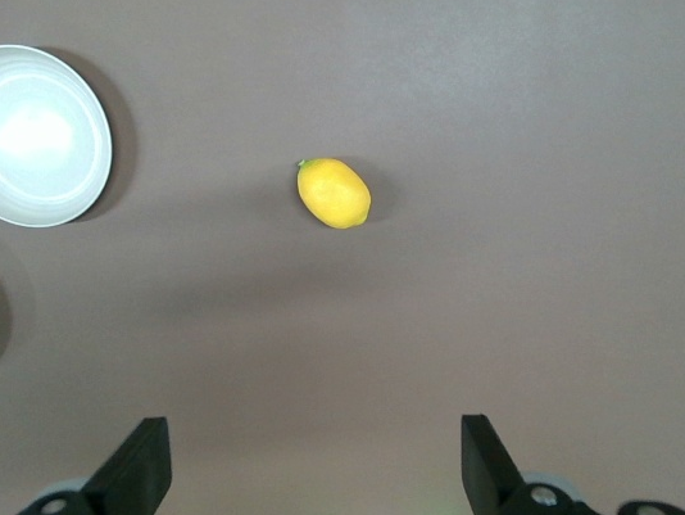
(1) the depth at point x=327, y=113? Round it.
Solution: 54cm
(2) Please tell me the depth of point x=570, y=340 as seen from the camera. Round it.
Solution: 59cm
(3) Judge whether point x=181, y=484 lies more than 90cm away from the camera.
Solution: no
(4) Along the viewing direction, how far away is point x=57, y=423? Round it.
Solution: 68cm
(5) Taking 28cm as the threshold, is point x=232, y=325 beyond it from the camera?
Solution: yes
